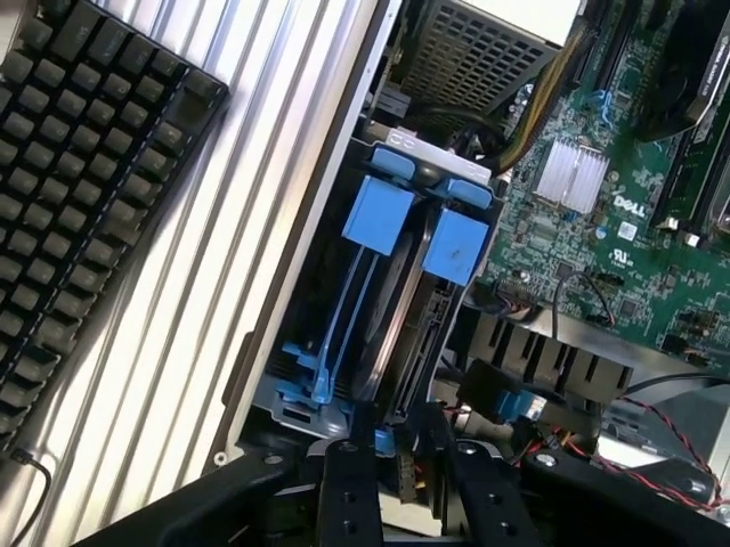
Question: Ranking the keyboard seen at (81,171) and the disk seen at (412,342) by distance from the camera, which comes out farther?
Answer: keyboard

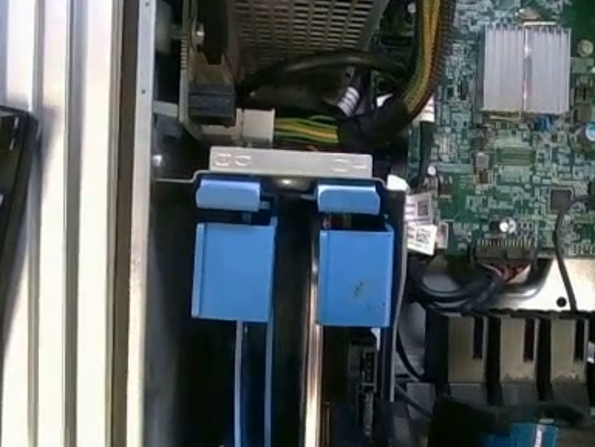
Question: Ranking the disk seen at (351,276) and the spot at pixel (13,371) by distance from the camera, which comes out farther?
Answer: spot at pixel (13,371)

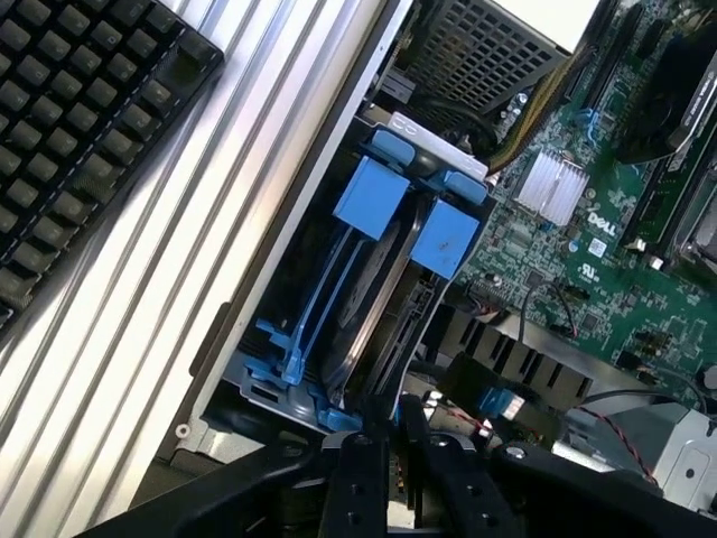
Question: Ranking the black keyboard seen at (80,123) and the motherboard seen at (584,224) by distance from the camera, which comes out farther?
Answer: motherboard

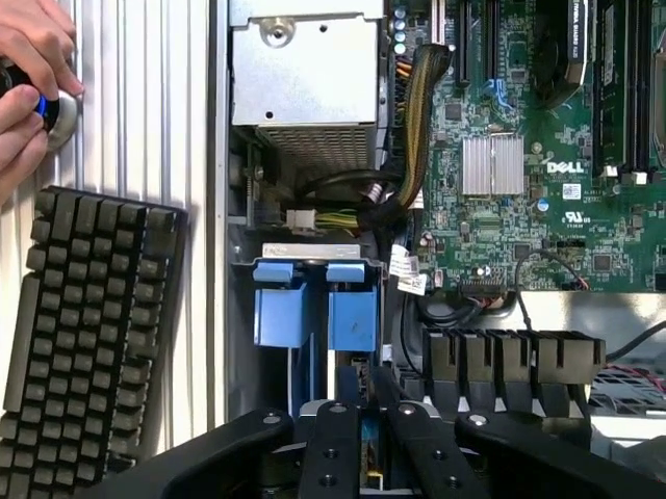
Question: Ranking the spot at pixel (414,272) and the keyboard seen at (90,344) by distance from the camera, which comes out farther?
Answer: keyboard seen at (90,344)

